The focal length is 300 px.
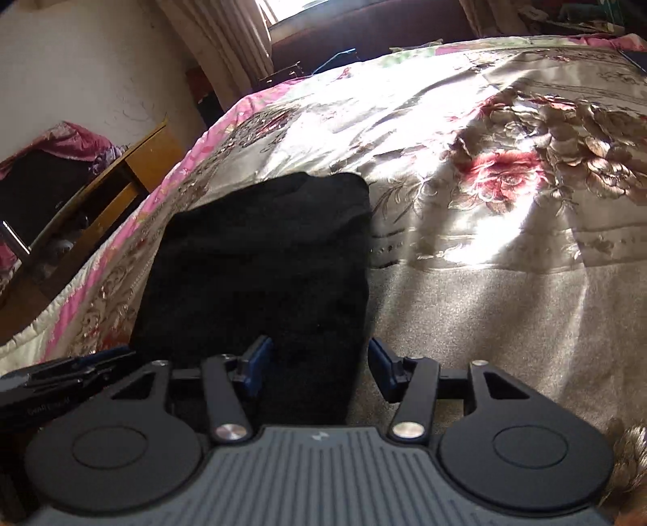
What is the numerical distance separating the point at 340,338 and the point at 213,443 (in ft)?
0.324

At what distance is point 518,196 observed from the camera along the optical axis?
7.59 inches

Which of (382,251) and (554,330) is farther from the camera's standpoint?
(382,251)

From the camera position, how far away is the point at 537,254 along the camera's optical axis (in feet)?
0.515

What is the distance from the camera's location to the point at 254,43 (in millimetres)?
1581

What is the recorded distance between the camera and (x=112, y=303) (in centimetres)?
36.5

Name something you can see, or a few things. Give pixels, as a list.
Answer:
- black cloth (262, 259)

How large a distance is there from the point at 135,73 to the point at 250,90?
0.878m

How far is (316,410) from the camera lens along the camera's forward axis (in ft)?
0.432

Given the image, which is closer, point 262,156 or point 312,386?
point 312,386

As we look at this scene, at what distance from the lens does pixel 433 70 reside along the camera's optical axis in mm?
509

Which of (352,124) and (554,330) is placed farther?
(352,124)

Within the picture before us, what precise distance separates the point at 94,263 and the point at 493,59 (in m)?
0.997

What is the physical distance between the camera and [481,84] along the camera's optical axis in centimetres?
36.3

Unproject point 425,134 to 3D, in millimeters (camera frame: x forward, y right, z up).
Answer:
(318, 126, 167)

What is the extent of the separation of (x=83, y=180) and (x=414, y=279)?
1.607m

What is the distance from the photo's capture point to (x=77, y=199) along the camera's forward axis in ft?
2.880

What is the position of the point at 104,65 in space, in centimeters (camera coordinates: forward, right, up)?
(122.2, -141.8, 136.6)
